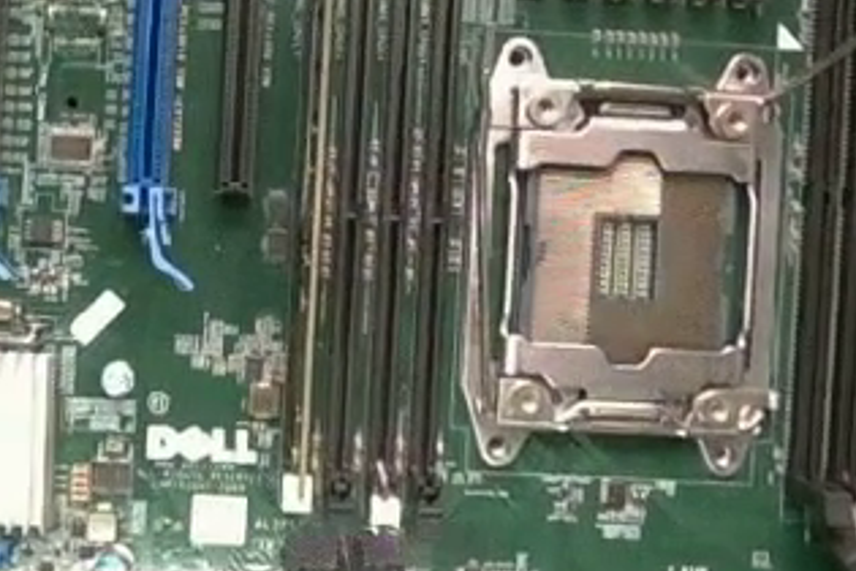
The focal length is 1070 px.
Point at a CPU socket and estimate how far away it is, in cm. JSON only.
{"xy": [626, 199], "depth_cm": 26.0}
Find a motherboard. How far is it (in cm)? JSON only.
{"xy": [360, 169], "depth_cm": 25.6}
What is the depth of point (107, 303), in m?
0.26
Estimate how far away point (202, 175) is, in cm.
25.9
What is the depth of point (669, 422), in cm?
25.9
